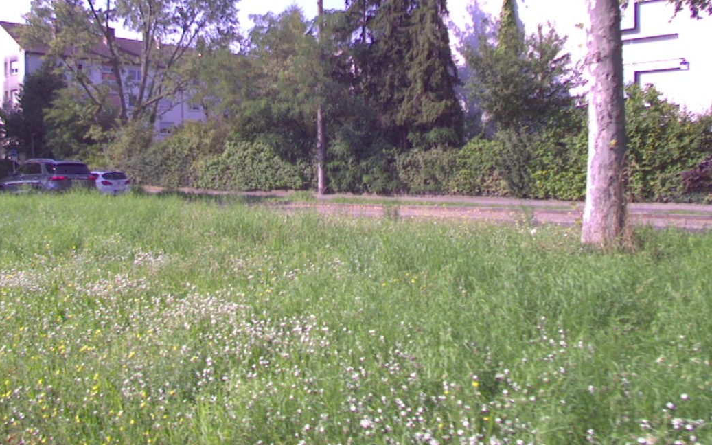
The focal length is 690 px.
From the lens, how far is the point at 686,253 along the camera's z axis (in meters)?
7.01

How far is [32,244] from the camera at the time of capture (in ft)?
26.2

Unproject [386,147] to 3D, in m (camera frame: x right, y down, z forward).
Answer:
(1.34, -3.31, 30.99)

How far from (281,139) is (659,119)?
17363mm

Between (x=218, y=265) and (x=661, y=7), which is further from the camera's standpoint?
(x=661, y=7)

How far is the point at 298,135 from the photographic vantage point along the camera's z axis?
3361 cm

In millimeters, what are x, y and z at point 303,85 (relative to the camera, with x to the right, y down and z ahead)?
(-2366, -5897, 29867)

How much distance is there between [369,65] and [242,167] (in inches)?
360

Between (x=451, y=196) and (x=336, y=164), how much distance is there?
5.85 m

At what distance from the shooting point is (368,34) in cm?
3008

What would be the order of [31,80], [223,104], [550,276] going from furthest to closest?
[31,80]
[223,104]
[550,276]

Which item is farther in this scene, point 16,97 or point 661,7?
point 16,97

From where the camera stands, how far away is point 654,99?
76.9 feet

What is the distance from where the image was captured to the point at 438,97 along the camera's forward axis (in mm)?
28155

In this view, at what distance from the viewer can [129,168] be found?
42.1m

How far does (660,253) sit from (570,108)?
65.5ft

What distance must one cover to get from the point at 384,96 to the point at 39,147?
4126 centimetres

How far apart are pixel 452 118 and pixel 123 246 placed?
73.6ft

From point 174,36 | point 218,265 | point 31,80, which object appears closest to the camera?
point 218,265

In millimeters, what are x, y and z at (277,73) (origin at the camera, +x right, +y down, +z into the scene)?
(-3908, -7145, 33176)

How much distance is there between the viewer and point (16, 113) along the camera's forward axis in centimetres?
6018

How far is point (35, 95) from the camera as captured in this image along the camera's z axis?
60504mm

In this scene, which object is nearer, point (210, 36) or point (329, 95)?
point (329, 95)
